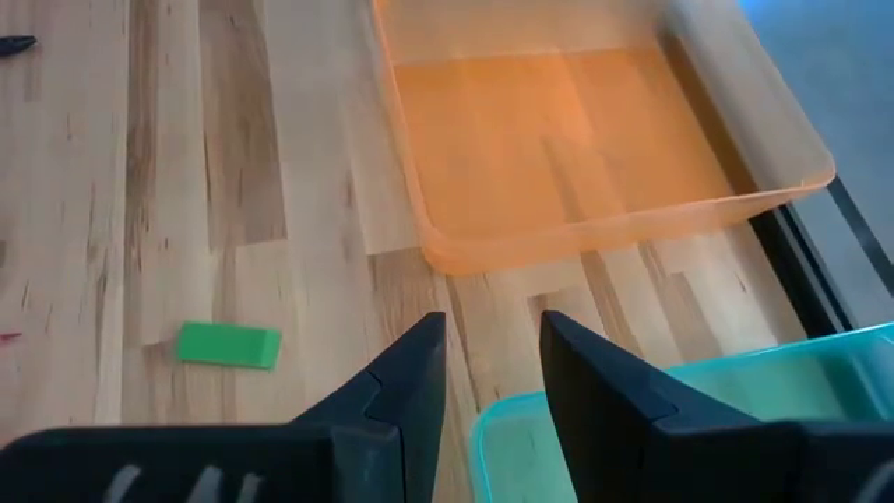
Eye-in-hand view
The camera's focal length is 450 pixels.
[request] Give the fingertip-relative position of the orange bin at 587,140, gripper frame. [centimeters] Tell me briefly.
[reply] About 8.6 cm to the right, 1.5 cm up and 25.0 cm forward.
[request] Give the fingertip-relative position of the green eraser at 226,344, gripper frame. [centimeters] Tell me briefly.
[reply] About 13.2 cm to the left, 7.3 cm down and 10.9 cm forward.
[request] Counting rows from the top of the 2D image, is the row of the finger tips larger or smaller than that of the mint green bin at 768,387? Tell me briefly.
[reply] The row number is smaller for the finger tips.
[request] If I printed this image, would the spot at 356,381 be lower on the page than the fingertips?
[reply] Yes.
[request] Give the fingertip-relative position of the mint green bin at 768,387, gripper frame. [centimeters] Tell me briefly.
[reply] About 18.6 cm to the right, 12.4 cm down and 13.9 cm forward.
